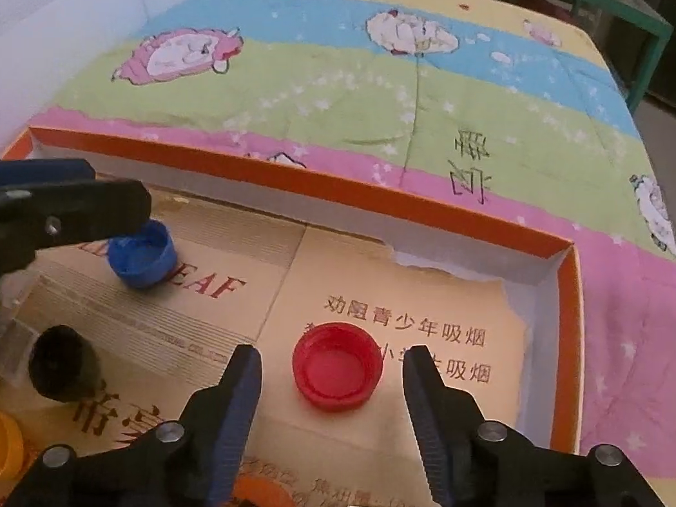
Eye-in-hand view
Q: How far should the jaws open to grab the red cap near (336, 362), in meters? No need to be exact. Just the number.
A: 0.03
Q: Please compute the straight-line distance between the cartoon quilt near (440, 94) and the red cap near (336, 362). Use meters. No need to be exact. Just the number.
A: 0.20
